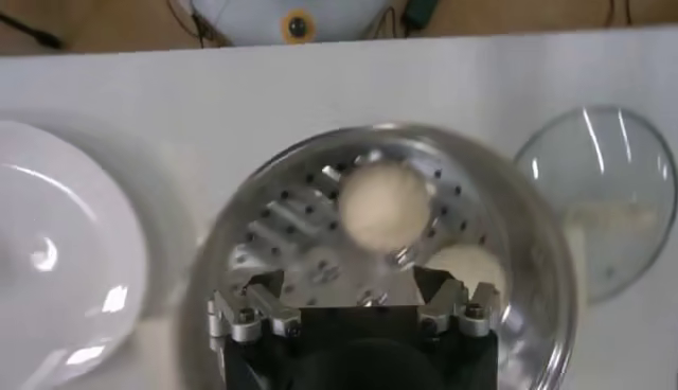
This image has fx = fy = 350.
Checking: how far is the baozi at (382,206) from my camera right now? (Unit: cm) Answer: ~25.9 cm
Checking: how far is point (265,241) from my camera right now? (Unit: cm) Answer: ~29.7 cm
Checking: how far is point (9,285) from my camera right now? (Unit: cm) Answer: ~41.2 cm
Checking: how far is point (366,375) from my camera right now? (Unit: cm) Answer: ~12.4 cm
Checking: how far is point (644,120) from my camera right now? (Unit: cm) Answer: ~49.7 cm
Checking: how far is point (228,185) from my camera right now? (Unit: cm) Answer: ~43.2 cm
